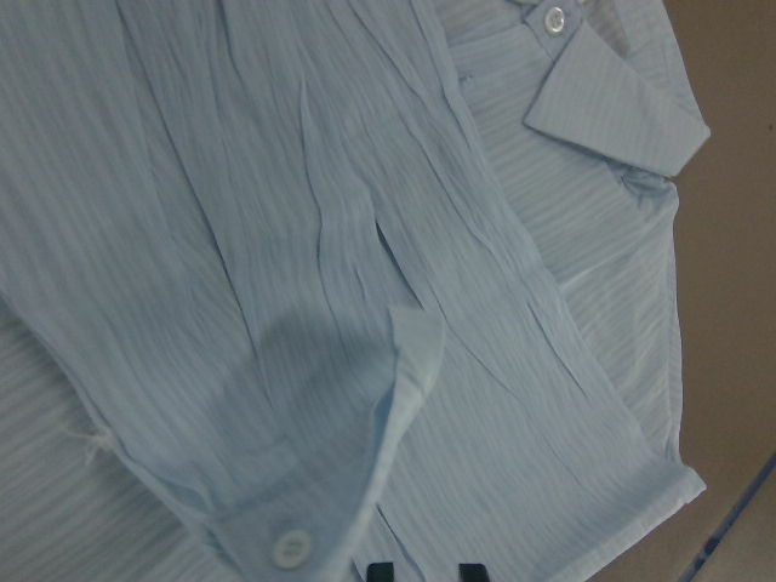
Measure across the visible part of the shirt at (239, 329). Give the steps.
Real span: about 19.4 cm
Opposite edges: (91, 414), (502, 181)
Span in pixels = sqrt((502 - 91)^2 + (414 - 181)^2) = 472 px
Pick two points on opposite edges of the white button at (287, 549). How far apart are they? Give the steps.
Real span: about 1.4 cm
Opposite edges: (273, 549), (311, 549)
Span in pixels = 311 - 273 = 38 px
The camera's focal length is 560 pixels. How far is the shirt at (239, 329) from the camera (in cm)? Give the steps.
Depth = focal length * real span / span in pixels = 560 * 19.4 / 472 = 23.0 cm
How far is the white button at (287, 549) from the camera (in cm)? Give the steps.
Depth = focal length * real span / span in pixels = 560 * 1.4 / 38 = 20.6 cm
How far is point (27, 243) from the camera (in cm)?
17.5
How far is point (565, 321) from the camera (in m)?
0.29
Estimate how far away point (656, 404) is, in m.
0.33
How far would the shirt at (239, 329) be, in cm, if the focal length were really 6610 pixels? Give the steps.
Depth = focal length * real span / span in pixels = 6610 * 19.4 / 472 = 271.7 cm
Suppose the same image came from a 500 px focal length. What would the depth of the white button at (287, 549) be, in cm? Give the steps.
Depth = focal length * real span / span in pixels = 500 * 1.4 / 38 = 18.4 cm
